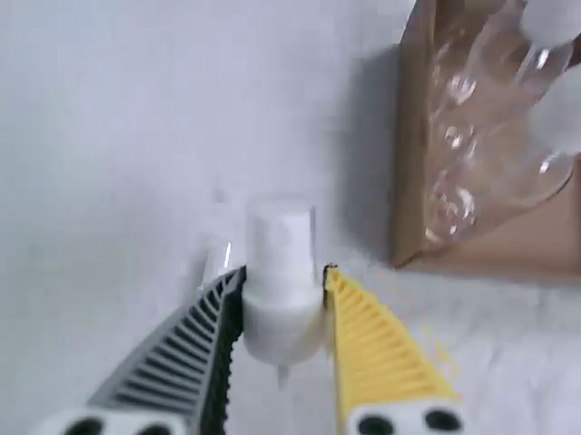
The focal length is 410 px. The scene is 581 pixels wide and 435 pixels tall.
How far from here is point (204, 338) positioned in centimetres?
9.5

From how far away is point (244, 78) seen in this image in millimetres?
274

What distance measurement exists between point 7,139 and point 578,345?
364 millimetres

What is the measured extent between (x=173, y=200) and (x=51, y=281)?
0.08 m

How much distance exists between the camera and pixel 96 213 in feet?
0.81

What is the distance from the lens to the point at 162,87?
27.0 cm

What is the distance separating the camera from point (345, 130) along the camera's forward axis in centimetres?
26.7

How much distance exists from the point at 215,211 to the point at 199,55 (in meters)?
0.11

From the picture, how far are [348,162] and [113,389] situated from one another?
0.677 feet

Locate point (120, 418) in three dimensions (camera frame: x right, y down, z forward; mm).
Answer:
(-29, 34, 70)

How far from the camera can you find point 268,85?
0.27 meters

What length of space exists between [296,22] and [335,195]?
0.423 ft

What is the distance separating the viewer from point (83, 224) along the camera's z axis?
0.24 meters

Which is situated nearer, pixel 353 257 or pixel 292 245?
pixel 292 245

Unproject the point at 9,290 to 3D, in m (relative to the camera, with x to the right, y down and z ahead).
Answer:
(-0.159, 0.040, 0.232)

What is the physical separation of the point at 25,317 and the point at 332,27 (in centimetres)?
26.5

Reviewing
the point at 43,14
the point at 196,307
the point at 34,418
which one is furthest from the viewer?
the point at 43,14

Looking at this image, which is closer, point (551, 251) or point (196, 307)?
point (196, 307)

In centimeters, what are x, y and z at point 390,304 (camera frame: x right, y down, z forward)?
(5.7, 4.9, 23.7)

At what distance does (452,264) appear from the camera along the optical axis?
0.801ft

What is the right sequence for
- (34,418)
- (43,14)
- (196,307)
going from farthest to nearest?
(43,14) > (34,418) > (196,307)

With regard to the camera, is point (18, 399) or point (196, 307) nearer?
point (196, 307)

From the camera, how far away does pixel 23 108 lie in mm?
263
